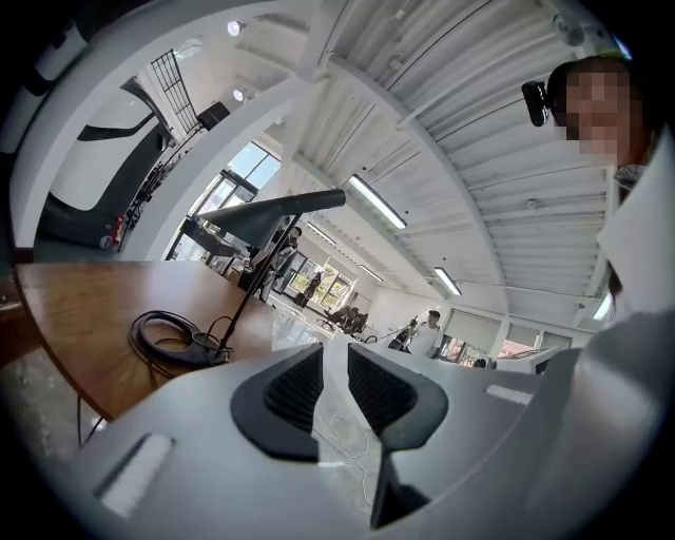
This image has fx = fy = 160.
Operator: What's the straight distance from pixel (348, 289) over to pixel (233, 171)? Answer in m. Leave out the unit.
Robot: 6.91
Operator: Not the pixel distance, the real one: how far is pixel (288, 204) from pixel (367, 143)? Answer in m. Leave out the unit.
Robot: 2.20
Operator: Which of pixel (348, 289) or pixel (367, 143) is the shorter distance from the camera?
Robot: pixel (367, 143)
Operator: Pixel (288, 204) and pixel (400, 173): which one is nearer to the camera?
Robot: pixel (288, 204)
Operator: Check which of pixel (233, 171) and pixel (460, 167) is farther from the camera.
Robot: pixel (233, 171)
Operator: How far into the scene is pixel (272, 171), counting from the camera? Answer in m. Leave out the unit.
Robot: 6.20
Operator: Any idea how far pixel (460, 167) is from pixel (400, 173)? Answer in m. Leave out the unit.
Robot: 0.82
